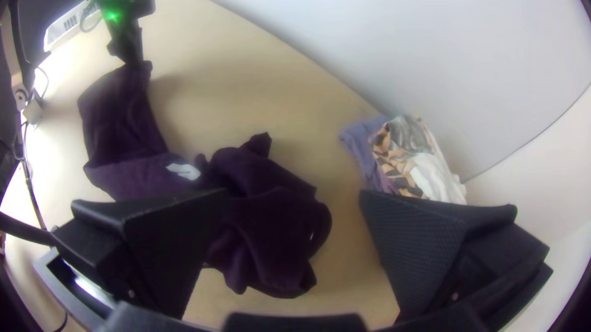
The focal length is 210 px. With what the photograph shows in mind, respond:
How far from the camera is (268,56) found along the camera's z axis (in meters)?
0.514

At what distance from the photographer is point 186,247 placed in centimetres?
6.5

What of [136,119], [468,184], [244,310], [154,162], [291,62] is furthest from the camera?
[468,184]

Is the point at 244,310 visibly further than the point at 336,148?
No

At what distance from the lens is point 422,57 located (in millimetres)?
531

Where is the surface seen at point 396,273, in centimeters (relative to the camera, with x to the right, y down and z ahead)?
(4.2, 5.5, 6.8)

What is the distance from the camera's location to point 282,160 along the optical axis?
15.16 inches

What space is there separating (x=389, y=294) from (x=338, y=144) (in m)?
0.344

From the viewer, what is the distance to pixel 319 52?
73.3cm

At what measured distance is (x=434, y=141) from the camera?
16.12 inches

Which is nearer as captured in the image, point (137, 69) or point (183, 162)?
point (183, 162)

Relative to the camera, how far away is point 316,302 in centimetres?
27.3

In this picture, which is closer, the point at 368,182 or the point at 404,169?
the point at 404,169

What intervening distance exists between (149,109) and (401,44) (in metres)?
0.678

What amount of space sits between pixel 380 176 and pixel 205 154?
327 mm

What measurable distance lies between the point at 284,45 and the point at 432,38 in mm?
444

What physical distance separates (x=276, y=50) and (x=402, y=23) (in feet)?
1.271

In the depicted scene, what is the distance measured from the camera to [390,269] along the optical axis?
73 millimetres

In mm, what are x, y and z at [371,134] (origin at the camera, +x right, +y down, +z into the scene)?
(156, -12, 420)

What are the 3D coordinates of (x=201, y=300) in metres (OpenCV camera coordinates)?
(-0.142, 0.238, 0.224)

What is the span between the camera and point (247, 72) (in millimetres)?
462

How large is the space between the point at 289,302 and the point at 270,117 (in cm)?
34.4

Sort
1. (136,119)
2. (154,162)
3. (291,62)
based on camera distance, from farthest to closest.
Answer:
(291,62), (136,119), (154,162)
